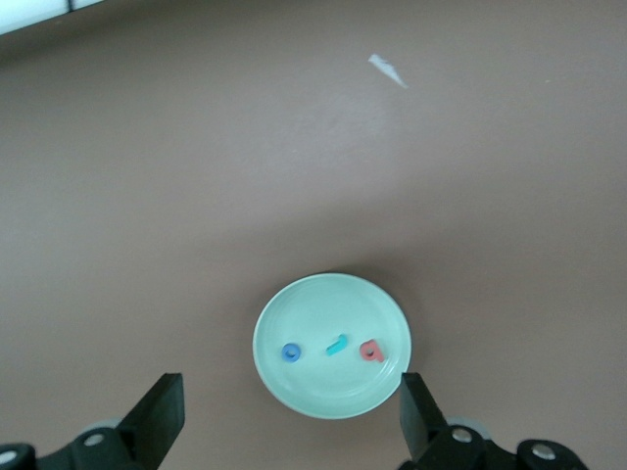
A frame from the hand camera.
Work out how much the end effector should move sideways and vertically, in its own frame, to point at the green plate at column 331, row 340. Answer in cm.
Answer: right: 2.9 cm, then down: 9.8 cm
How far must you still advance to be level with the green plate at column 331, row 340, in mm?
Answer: 323 mm
